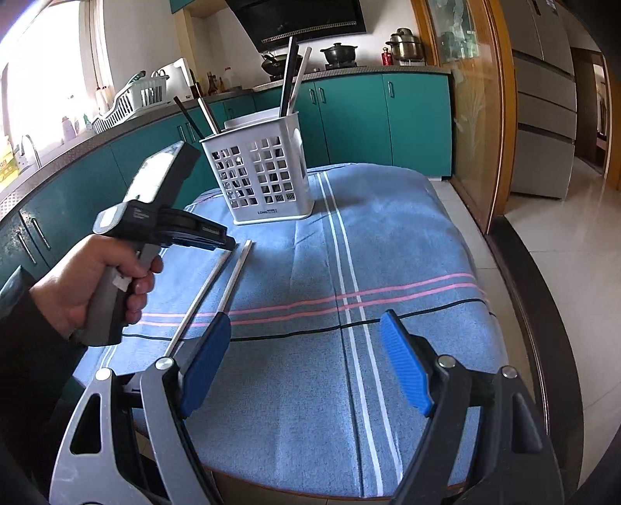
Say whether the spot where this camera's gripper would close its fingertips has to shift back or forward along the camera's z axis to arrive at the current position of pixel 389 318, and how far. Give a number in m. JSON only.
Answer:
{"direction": "back", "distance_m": 0.024}

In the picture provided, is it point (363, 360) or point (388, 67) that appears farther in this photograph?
point (388, 67)

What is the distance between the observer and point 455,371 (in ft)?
0.207

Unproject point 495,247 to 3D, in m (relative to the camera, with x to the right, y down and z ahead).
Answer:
(0.861, -0.023, 0.846)

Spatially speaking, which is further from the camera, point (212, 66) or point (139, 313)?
point (212, 66)

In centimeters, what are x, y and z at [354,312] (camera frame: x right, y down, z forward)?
(4.4, 5.5, 21.4)

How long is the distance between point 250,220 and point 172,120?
2.423 feet

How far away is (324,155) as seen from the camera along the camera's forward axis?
1500 millimetres

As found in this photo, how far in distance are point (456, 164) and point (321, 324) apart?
60.54 inches

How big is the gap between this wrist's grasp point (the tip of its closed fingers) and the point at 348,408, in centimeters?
8.3

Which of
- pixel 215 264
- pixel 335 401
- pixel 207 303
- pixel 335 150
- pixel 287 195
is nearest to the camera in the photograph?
pixel 335 401

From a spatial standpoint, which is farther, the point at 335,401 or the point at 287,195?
the point at 287,195

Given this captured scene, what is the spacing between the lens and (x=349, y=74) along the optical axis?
1.111m

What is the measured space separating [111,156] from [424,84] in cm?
155.9

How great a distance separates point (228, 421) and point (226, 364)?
0.187 ft

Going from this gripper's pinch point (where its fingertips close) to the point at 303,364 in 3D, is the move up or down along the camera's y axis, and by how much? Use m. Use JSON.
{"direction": "down", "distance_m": 0.056}

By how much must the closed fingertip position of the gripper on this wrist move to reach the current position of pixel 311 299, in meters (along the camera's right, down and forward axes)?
(0.004, 0.011, 0.109)

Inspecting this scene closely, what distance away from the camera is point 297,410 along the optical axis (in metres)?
0.151

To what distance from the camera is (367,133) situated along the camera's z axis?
1338 millimetres

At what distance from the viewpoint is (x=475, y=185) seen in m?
1.007

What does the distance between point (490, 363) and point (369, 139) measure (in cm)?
148.6

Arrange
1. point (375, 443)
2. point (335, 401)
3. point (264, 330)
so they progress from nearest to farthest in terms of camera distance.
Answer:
point (375, 443) < point (335, 401) < point (264, 330)

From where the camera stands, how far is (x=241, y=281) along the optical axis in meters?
0.282

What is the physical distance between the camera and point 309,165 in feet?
5.148

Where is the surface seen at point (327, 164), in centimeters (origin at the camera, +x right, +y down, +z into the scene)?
(13.6, -59.5, 153.8)

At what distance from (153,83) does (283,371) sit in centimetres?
110.4

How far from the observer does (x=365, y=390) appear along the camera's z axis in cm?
15.4
